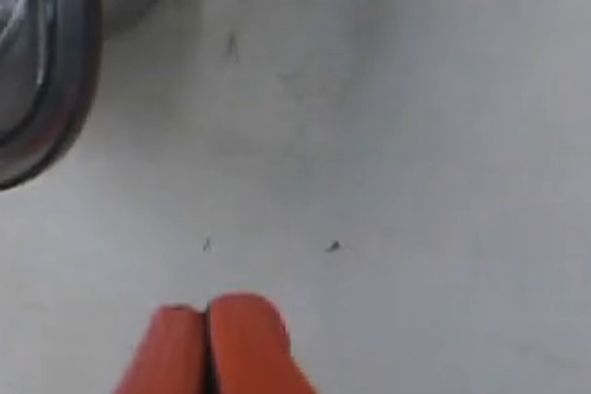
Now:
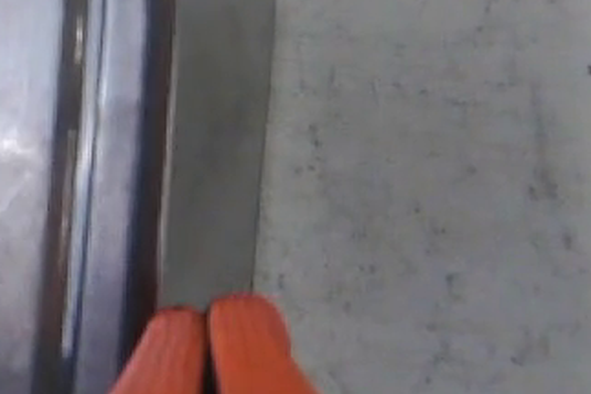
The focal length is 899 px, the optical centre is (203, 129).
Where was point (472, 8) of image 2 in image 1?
out of view
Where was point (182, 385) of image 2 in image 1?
on the gripper
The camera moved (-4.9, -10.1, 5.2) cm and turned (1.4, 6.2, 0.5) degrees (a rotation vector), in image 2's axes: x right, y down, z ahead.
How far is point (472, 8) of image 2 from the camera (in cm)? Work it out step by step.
Same point in image 1: out of view, so can't triangulate
Depth ≈ 16.5 cm
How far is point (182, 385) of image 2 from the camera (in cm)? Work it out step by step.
Same point in image 1: it moves with the camera, so can't triangulate
Depth ≈ 9.3 cm
